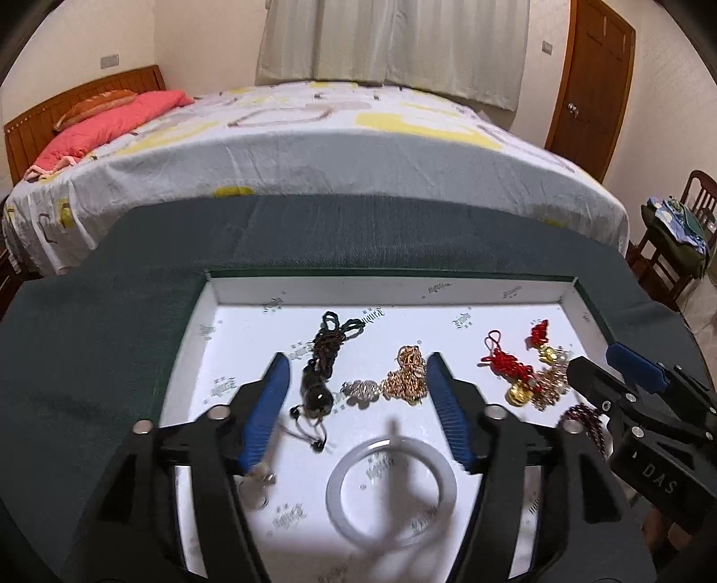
Depth-wise, the point at (234, 142) exceeds the point at (285, 503) by 25.5 centimeters.
The point at (386, 163) appears at a camera distance of 37.9 centimeters.
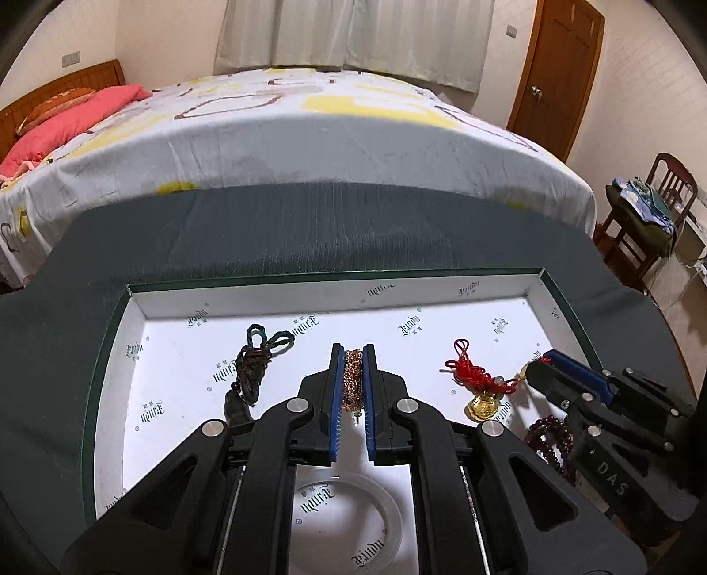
Depth-wise, the point at (216, 397) exceeds the point at (330, 513) by 3.4 centimeters.
The point at (186, 269) appears at a camera distance of 22.0 centimeters.
